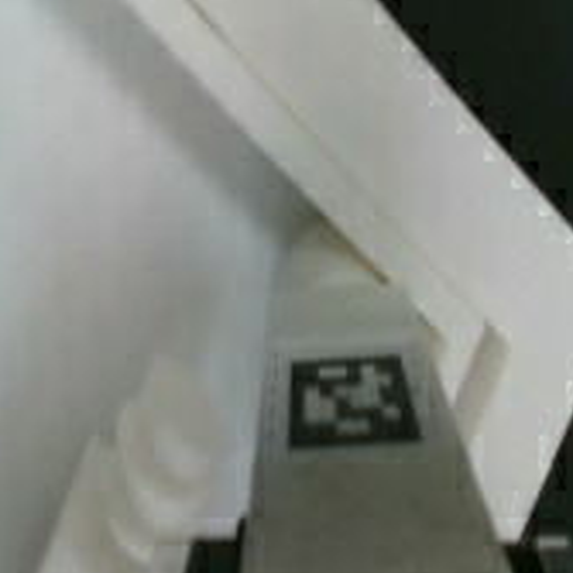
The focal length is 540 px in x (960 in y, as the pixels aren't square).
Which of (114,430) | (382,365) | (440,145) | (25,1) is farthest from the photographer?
(114,430)

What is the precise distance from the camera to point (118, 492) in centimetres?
14.1

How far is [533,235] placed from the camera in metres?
0.124

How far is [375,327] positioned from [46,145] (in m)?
0.095

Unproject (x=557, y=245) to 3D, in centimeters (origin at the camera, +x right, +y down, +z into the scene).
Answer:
(6.4, -0.5, 12.4)

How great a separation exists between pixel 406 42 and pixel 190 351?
79 mm

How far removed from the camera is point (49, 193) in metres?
0.149

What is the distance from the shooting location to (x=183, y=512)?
5.50 inches

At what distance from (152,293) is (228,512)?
0.044 metres

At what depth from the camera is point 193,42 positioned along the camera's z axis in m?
0.116

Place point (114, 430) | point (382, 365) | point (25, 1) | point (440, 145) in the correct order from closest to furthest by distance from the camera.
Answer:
point (382, 365), point (440, 145), point (25, 1), point (114, 430)

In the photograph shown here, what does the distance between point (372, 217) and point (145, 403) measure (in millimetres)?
65

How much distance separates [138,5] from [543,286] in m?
0.098

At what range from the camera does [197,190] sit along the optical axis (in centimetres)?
14.9

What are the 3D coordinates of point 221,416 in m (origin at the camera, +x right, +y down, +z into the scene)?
(-0.019, 0.021, 0.159)

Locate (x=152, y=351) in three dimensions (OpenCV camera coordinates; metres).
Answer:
(-0.038, 0.010, 0.158)

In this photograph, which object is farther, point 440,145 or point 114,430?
point 114,430

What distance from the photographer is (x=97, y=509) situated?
0.472 feet

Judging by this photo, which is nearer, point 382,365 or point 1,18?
point 382,365

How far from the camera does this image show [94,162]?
14.8 cm

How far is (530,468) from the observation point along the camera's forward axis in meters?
0.133

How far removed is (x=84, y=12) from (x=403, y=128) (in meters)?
0.082
